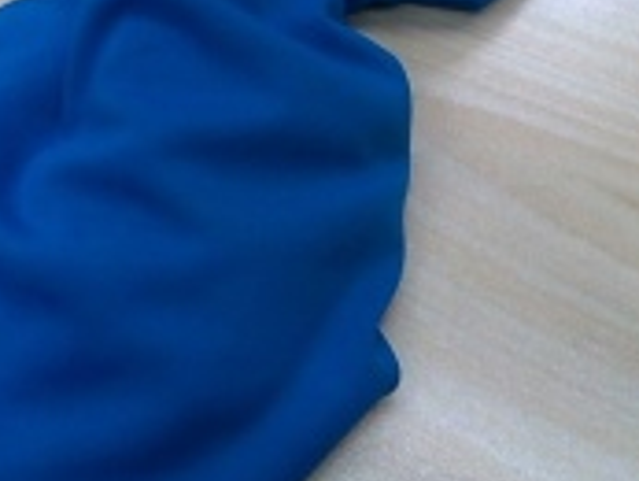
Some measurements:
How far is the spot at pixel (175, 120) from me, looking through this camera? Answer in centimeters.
The distance between the lens and the spot at pixel (175, 120) is 13.2 centimeters.
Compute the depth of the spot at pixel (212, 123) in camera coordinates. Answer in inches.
The spot at pixel (212, 123) appears at a camera distance of 5.2 inches.
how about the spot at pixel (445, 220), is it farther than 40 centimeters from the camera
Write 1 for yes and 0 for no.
0
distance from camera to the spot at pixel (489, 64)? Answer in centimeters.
The spot at pixel (489, 64) appears at a camera distance of 18.5 centimeters.
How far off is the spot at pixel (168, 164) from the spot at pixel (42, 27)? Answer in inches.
A string stretched from the spot at pixel (42, 27) to the spot at pixel (168, 164) would measure 2.0 inches.
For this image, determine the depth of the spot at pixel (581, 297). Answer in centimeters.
In this image, the depth of the spot at pixel (581, 297) is roughly 15.7 centimeters.
